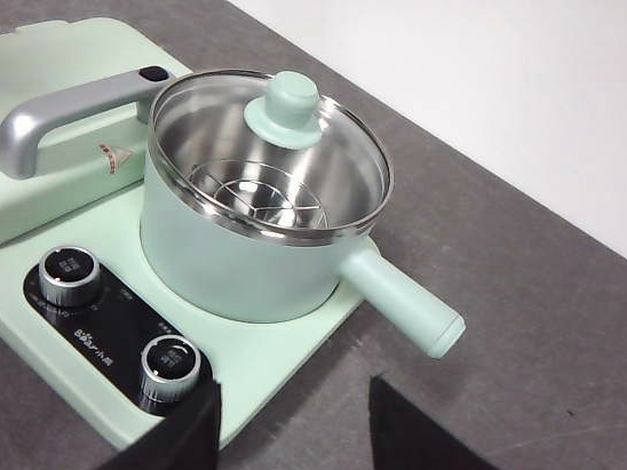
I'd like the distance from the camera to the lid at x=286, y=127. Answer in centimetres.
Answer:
30.4 centimetres.
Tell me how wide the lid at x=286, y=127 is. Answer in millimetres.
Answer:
97 millimetres.
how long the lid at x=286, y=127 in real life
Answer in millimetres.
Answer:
158 millimetres.
